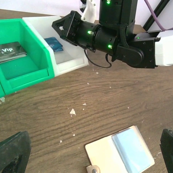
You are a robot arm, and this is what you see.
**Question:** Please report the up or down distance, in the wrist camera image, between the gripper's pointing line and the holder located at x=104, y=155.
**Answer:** down by 20.2 cm

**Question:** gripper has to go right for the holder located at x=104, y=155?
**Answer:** yes

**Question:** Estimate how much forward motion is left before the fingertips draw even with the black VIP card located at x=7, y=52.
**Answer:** 31.2 cm

